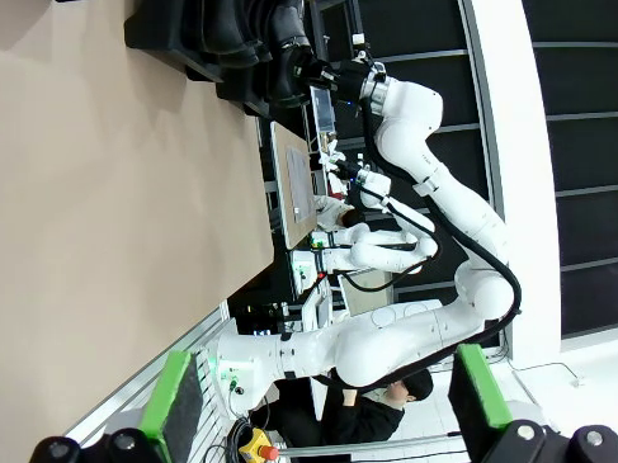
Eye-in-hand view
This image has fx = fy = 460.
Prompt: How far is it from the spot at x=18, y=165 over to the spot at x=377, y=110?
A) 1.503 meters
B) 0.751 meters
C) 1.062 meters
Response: B

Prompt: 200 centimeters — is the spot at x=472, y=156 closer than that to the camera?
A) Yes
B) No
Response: B

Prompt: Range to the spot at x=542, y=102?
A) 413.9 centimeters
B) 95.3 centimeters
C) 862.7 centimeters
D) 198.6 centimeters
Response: A

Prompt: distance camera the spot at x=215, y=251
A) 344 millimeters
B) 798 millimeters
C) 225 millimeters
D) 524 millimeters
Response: B

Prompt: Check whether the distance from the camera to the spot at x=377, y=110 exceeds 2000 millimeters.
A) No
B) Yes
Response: A

